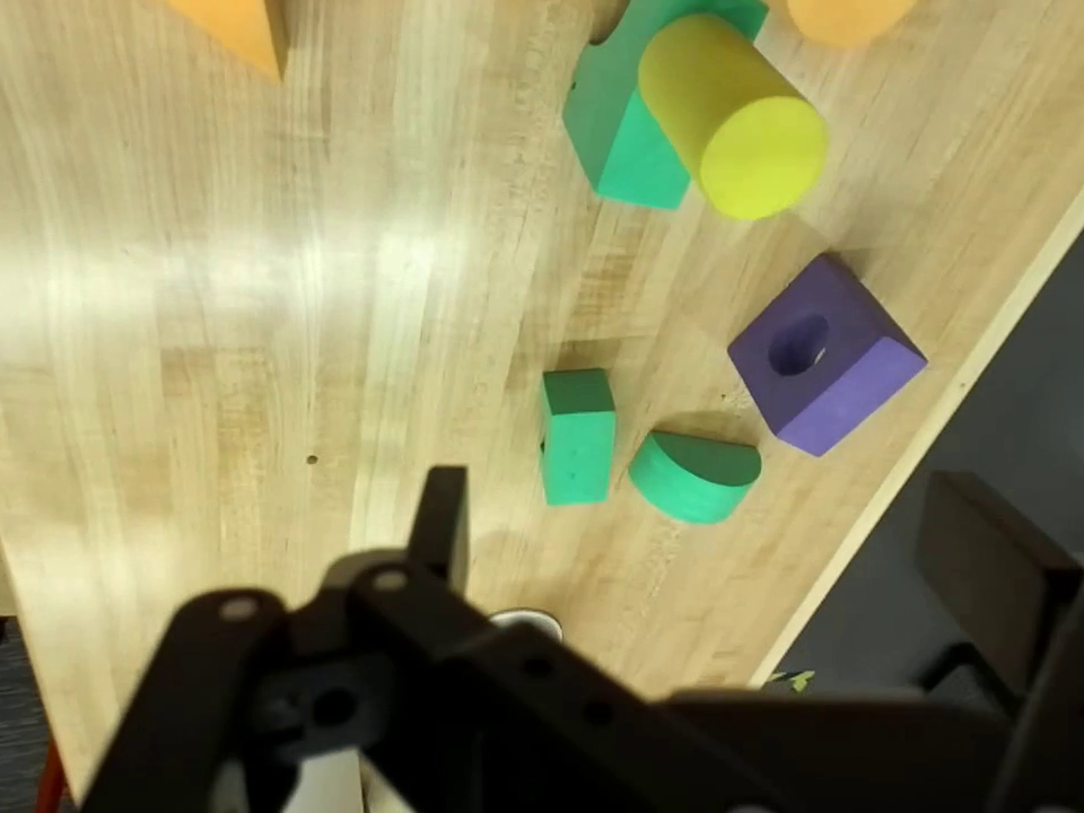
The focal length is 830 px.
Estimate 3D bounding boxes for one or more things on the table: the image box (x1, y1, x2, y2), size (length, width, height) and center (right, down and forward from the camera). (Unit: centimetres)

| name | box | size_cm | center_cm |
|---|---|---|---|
| purple block with hole | [728, 254, 927, 456] | [7.8, 3.8, 7.8] | [14.6, -3.2, 44.2] |
| green half-cylinder block | [541, 369, 615, 506] | [7.3, 4.0, 3.9] | [1.7, 1.6, 48.2] |
| green half-cylinder block | [629, 431, 761, 524] | [7.7, 3.6, 4.5] | [9.9, 4.4, 52.0] |

